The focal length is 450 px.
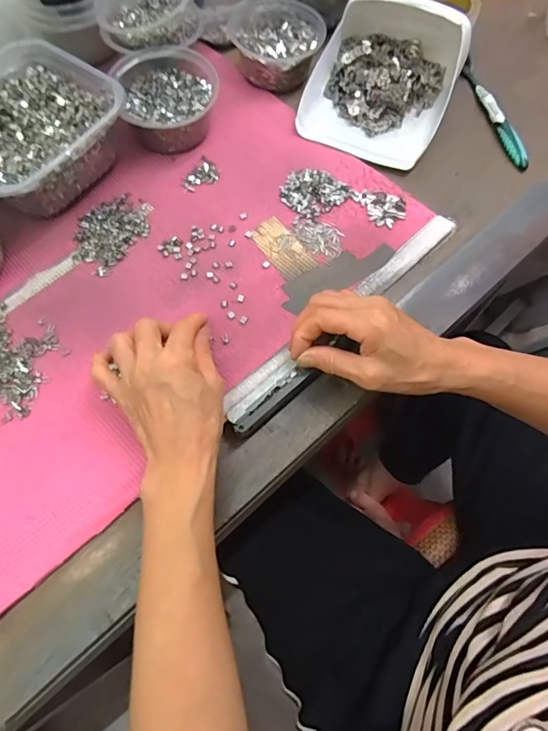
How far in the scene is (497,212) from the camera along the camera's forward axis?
474 millimetres

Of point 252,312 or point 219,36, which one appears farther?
point 219,36

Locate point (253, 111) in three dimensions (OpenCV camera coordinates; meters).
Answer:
(-0.025, -0.298, 0.509)

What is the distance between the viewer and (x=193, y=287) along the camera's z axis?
1.416 feet

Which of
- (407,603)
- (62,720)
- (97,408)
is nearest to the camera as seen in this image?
(97,408)

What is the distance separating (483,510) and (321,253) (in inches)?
15.64

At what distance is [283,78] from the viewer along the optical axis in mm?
508

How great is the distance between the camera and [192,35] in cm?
48.3

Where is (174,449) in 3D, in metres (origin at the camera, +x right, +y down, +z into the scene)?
(-0.070, 0.057, 0.321)

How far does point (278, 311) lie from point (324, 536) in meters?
0.286

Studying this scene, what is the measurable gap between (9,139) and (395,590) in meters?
0.630

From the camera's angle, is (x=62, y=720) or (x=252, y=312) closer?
(x=252, y=312)

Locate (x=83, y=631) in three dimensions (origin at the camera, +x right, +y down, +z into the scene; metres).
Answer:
(-0.140, 0.193, 0.344)

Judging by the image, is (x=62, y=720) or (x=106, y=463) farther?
(x=62, y=720)

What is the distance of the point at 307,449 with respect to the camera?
15.32 inches

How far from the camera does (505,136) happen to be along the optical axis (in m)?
0.497

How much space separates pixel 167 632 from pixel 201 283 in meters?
0.282

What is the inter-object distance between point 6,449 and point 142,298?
0.173 m

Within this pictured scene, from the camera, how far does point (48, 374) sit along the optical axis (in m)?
0.402

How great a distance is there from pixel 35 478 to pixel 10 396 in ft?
0.249

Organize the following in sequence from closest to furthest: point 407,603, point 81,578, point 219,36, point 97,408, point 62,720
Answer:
point 81,578 → point 97,408 → point 407,603 → point 219,36 → point 62,720

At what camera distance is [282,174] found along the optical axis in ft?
1.559

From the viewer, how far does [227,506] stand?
37.6cm
